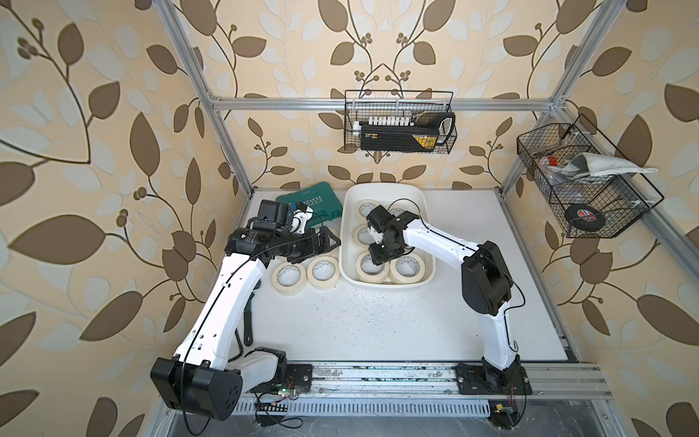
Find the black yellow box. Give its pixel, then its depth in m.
(430, 131), 0.849 m
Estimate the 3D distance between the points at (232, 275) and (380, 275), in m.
0.522
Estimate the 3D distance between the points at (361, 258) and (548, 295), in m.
0.687
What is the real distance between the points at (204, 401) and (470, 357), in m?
0.707
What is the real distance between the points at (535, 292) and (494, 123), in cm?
63.1
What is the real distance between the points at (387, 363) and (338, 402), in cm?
16.8
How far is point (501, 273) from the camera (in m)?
0.552
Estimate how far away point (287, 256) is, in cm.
60.9
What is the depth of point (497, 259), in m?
0.551
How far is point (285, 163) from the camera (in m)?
1.152
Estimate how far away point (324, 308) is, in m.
0.891
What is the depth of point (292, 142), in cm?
107.4
